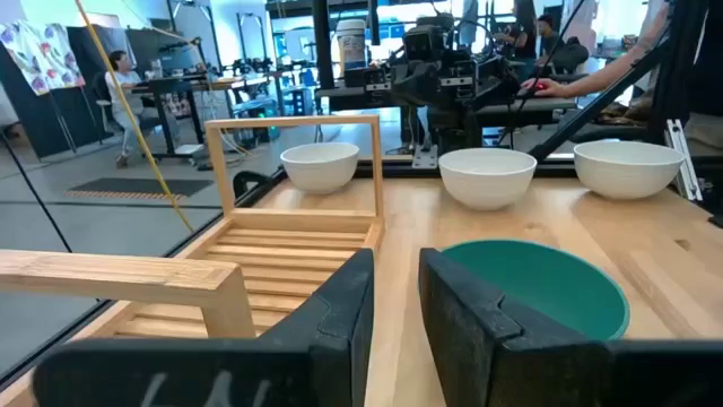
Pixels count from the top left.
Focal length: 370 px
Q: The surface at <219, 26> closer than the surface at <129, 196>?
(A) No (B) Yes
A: A
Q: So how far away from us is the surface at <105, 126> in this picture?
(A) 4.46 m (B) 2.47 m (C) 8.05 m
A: A
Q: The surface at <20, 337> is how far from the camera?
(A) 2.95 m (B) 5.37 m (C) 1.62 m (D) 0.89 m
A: C
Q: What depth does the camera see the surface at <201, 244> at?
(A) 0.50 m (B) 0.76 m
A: A
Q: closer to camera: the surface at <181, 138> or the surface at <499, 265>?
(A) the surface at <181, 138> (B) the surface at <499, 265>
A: B
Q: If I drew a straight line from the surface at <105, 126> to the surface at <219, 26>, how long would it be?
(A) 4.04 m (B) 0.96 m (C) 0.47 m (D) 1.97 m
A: D
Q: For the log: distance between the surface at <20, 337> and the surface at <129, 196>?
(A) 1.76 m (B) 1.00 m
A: A
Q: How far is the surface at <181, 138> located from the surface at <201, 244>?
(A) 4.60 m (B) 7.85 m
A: A
